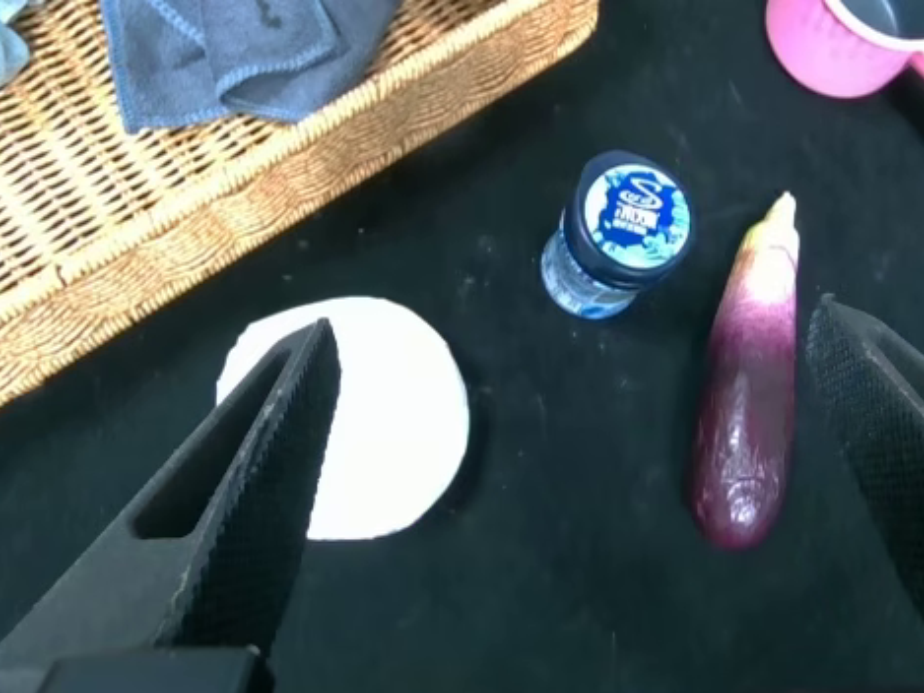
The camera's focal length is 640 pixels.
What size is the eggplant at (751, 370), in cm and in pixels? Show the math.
True size ~ 16.1 cm
Edge pixels: (731, 548), (770, 210)
Apparent size = sqrt((770 - 731)**2 + (548 - 210)**2) = 340 px
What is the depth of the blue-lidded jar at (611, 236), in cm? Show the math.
True size ~ 4.4 cm
Edge pixels: (562, 212), (672, 267)
Apparent size = sqrt((672 - 562)**2 + (267 - 212)**2) = 123 px
Distance = focal length * true size / apparent size = 640 * 4.4 / 123 = 22.9 cm
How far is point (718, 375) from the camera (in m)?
0.28
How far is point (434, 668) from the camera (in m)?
0.27
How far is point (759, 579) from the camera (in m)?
0.29
